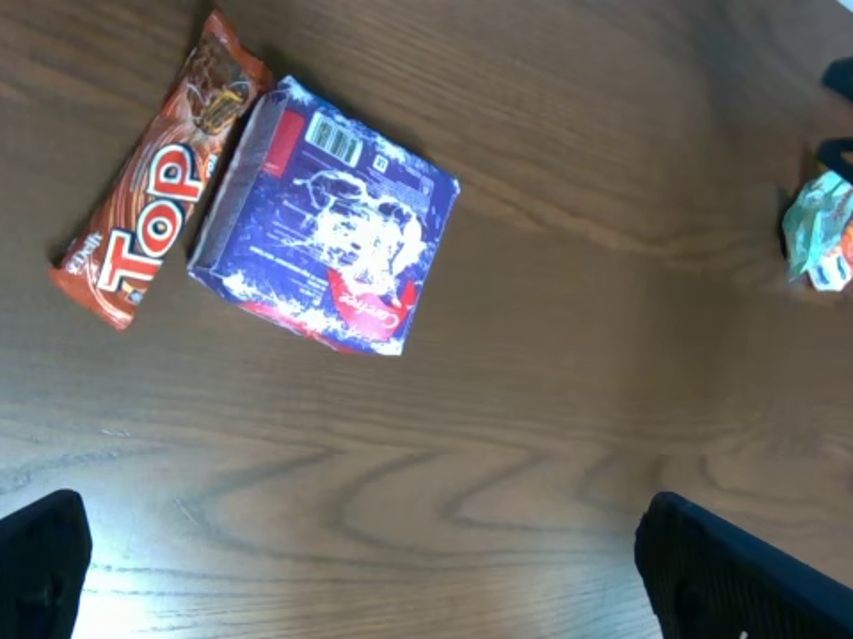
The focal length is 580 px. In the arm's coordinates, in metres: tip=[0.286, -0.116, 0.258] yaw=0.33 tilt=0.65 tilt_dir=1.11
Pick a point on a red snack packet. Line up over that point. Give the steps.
Red snack packet: at (105, 268)
Where the gripper would land: (136, 370)
Gap right in the picture ≈ -0.019 m
Gap up in the picture ≈ 0.056 m
Picture right, in the arm's axes = (cos(yaw), sin(yaw)) = (cos(0.33), sin(0.33)) = (0.946, 0.324)
Picture up, in the arm's axes = (-sin(yaw), cos(yaw)) = (-0.324, 0.946)
Move = gap right · picture right + gap up · picture up = -0.019 · (0.946, 0.324) + 0.056 · (-0.324, 0.946) = (-0.036, 0.047) m
New position = tip + move = (0.286, -0.116) + (-0.036, 0.047) = (0.250, -0.069) m
Length of the move = √((-0.036)² + 0.047²) = 0.059 m
Lined up to begin with (within 0.02 m)? 0.059 ≥ 0.02, so no
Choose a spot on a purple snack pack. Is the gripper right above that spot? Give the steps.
Purple snack pack: at (327, 219)
Where the gripper would land: (136, 370)
Gap right in the picture ≈ 0.091 m
Gap up in the picture ≈ 0.086 m
Picture right, in the arm's axes = (cos(yaw), sin(yaw)) = (cos(0.33), sin(0.33)) = (0.946, 0.324)
Picture up, in the arm's axes = (-sin(yaw), cos(yaw)) = (-0.324, 0.946)
Move = gap right · picture right + gap up · picture up = 0.091 · (0.946, 0.324) + 0.086 · (-0.324, 0.946) = (0.058, 0.111) m
New position = tip + move = (0.286, -0.116) + (0.058, 0.111) = (0.344, -0.005) m
Length of the move = √(0.058² + 0.111²) = 0.125 m
Lined up (within 0.02 m)? 0.125 ≥ 0.02, so no
